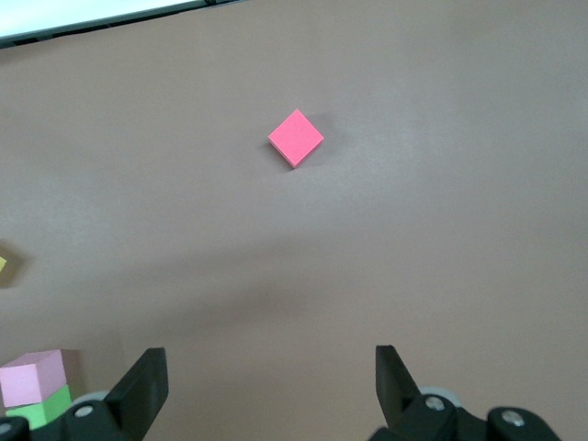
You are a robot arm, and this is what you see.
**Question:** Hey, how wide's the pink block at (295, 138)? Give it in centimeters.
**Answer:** 6.2 cm

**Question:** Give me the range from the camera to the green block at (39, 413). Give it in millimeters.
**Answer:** 553 mm

